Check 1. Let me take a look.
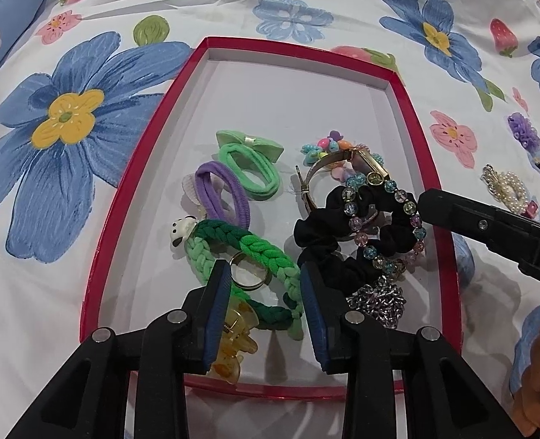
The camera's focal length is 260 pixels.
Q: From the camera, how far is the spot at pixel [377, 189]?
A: 15.2cm
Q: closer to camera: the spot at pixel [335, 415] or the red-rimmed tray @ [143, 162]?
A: The spot at pixel [335, 415]
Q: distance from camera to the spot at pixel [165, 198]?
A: 16.1cm
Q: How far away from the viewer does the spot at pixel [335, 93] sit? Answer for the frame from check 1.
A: 23.2cm
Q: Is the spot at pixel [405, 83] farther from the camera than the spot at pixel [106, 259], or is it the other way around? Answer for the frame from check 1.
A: The spot at pixel [405, 83]
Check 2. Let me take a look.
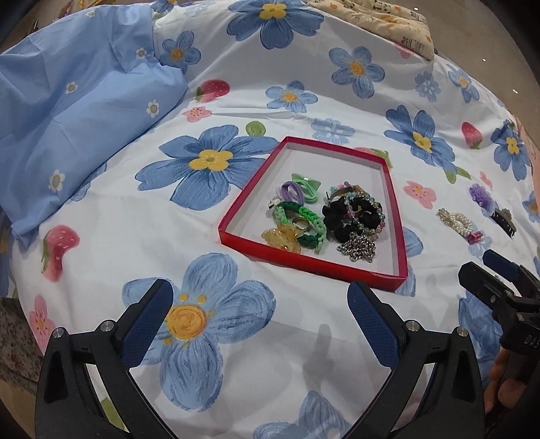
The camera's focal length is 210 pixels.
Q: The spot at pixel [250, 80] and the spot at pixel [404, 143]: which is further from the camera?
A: The spot at pixel [250, 80]
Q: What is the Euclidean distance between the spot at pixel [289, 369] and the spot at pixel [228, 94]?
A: 65.8cm
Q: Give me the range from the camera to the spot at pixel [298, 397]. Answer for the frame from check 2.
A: 10.1cm
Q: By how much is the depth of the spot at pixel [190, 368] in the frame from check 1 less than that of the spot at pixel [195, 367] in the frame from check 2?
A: 4.5cm
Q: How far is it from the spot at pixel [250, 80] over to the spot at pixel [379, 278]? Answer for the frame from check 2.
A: 61.1cm
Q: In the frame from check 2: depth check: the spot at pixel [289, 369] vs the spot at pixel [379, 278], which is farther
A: The spot at pixel [379, 278]
